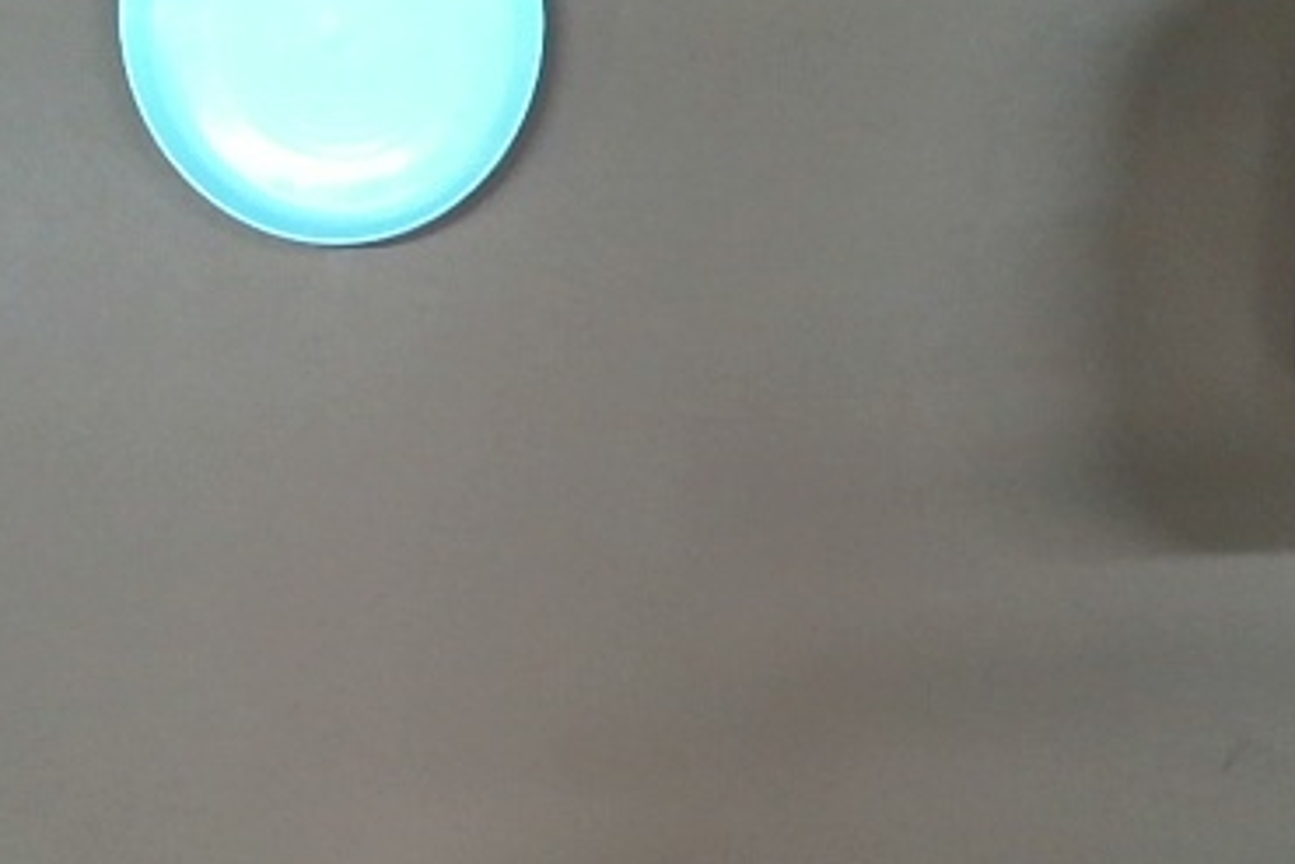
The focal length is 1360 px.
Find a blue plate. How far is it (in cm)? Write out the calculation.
Position in the image: (337, 19)
Endpoints: (117, 19), (544, 19)
Span in the image = 544 - 117 = 427 px
Real span ≈ 18.6 cm
Depth = focal length * real span / span in the image = 1360 * 18.6 / 427 = 59.2 cm
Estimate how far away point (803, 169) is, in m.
0.612
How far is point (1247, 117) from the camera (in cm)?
60.3
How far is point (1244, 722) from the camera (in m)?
0.667
